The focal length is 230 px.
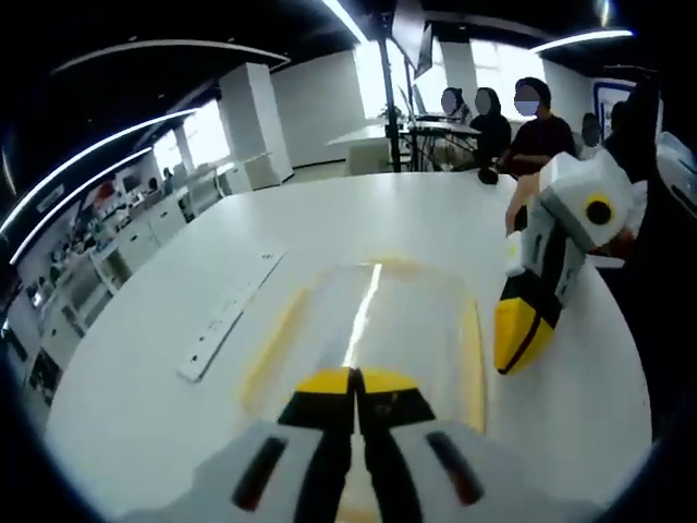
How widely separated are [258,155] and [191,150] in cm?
287.2

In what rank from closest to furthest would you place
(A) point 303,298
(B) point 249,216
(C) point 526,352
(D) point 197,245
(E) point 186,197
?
(C) point 526,352
(A) point 303,298
(D) point 197,245
(B) point 249,216
(E) point 186,197

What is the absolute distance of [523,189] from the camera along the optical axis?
16.5 centimetres

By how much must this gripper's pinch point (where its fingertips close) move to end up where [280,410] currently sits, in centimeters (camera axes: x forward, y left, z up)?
(5.6, 6.7, -9.5)

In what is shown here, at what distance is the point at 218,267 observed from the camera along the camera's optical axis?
1.392 ft

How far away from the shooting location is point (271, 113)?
366.3 centimetres

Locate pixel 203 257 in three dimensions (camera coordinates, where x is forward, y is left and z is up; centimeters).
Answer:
(47.8, 36.6, 0.8)

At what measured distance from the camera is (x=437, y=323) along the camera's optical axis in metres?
0.24

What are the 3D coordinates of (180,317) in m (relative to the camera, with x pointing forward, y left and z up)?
(0.311, 0.303, -0.100)

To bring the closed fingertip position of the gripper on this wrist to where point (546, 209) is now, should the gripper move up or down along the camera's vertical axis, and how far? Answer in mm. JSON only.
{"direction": "up", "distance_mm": 91}

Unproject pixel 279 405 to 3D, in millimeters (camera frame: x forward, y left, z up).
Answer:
(185, 72, -143)

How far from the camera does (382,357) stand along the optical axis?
21.6 cm

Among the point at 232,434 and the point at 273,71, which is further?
the point at 273,71

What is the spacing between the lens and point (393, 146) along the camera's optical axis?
0.89 m

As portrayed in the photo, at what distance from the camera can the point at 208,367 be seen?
8.90 inches

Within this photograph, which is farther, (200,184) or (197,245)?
(200,184)

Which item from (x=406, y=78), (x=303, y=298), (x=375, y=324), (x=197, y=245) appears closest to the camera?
(x=375, y=324)

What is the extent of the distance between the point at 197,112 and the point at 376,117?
448.2 cm

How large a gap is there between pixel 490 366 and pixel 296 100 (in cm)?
544.4

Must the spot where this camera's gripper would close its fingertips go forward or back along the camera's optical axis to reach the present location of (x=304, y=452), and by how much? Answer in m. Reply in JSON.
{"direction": "back", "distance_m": 0.079}

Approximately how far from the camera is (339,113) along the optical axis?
13.469ft

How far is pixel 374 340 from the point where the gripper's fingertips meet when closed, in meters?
0.12

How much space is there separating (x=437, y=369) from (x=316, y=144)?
5197 millimetres

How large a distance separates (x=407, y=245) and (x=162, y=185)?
461.3 cm

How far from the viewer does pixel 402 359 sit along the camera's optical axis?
0.21 m

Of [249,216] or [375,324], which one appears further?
[249,216]

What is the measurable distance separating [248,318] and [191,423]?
0.17m
